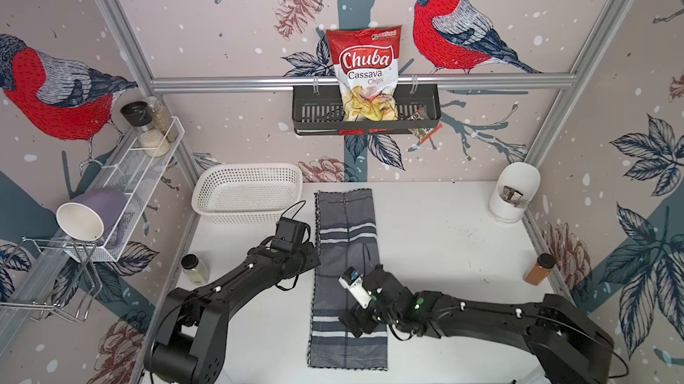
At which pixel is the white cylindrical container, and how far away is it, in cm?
(518, 183), 107.9 cm
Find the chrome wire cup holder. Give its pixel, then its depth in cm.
(58, 278), 67.6 cm
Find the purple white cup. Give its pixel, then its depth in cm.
(92, 216), 61.9 cm
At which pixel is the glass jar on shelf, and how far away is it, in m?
(160, 117), 0.862 m
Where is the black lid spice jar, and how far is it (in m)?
(138, 113), 0.791 m
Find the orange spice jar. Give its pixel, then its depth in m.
(542, 269), 0.917 m
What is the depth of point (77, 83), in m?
0.733
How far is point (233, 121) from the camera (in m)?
1.084
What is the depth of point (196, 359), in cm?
45.6
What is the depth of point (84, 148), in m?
0.759
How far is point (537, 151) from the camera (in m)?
1.122
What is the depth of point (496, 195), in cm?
107.7
